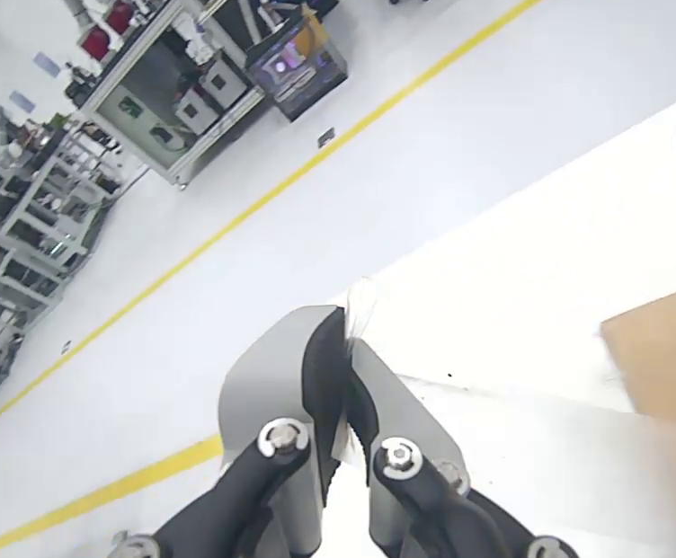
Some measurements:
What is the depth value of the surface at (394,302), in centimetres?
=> Close to 59.0 centimetres.
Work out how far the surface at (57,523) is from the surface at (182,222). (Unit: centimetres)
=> It comes to 203.8 centimetres.
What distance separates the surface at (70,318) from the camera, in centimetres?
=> About 368.2 centimetres from the camera.
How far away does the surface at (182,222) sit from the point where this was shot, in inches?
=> I'd say 124.9 inches.
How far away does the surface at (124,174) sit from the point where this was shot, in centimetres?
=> Around 494.1 centimetres.
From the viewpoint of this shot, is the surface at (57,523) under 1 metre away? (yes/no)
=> no
